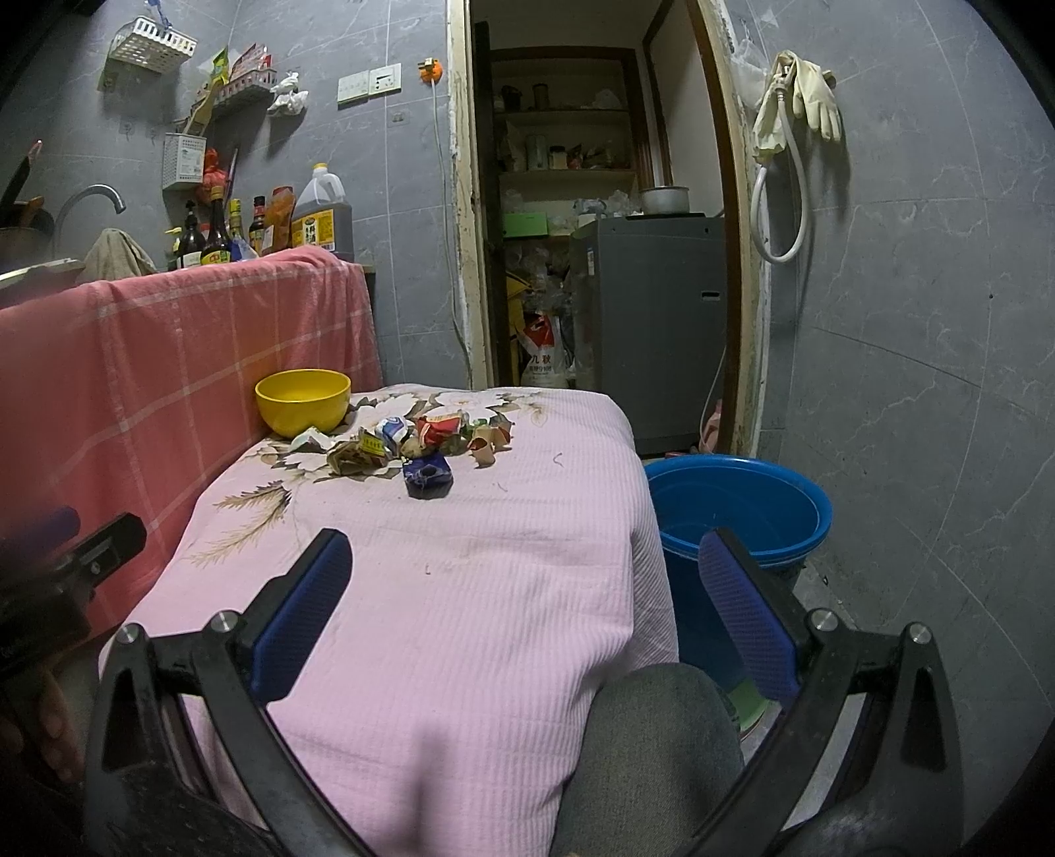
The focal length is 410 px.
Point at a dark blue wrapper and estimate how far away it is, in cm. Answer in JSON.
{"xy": [427, 476], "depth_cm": 34.7}
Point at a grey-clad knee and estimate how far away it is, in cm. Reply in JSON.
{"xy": [653, 745], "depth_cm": 15.3}
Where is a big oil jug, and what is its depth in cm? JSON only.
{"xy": [322, 215], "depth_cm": 68.9}
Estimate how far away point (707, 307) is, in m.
1.246
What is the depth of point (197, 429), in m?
0.356
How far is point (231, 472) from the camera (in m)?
0.374
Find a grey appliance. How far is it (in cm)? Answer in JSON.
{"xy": [650, 330], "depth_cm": 127.2}
